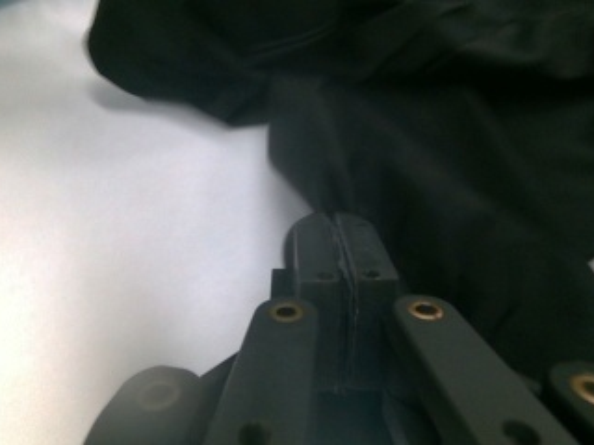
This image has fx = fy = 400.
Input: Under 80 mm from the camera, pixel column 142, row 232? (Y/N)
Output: N
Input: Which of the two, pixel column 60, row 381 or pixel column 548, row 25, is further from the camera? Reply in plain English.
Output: Pixel column 548, row 25.
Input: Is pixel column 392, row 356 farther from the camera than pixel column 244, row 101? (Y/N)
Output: N
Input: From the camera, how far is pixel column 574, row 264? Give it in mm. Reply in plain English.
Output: That's 137 mm.
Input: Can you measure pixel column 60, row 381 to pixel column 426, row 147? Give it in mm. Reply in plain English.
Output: 180 mm or so.
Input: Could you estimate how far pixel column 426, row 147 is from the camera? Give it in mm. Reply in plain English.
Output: The depth is 190 mm.
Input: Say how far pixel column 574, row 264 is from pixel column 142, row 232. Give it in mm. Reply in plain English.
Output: About 170 mm, straight-line.
